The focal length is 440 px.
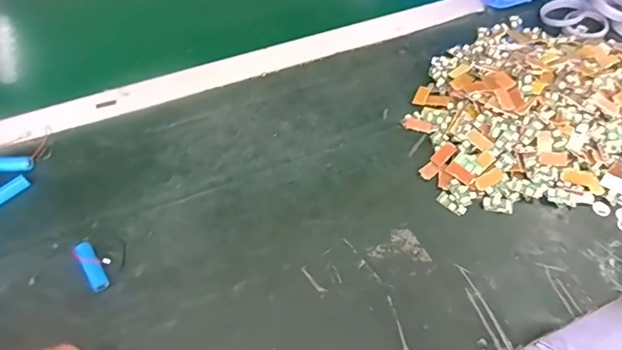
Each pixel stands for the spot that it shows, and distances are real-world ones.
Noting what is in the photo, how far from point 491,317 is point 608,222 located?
0.578 feet

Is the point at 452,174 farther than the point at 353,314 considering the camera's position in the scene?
Yes

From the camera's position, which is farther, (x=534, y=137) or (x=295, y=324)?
(x=534, y=137)

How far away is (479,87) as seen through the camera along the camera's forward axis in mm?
518

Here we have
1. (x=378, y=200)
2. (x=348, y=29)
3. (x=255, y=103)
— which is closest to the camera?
(x=378, y=200)

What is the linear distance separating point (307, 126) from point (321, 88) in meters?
0.06

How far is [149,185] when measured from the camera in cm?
47.7

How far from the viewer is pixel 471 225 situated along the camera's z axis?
0.46 meters

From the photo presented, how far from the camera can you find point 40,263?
1.439 feet

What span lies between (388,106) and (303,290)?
250 mm

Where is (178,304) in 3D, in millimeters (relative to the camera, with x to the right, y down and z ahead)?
(-125, 122, 420)

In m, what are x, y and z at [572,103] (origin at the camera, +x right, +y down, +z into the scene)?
(0.303, -0.083, 0.498)

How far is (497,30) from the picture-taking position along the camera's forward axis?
23.80 inches

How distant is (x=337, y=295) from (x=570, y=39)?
47.6 cm

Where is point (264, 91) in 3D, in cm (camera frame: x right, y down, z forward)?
(-5.7, -10.4, 54.8)

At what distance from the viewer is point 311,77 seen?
0.57m

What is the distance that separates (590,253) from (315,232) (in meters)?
0.28

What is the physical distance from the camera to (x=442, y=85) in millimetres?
546

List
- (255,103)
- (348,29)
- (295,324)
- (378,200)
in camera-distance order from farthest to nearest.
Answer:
(348,29) → (255,103) → (378,200) → (295,324)

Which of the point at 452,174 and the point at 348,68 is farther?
the point at 348,68

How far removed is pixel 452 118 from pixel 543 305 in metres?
0.22

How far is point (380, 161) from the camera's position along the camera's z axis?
1.652ft

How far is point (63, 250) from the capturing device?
44.5cm
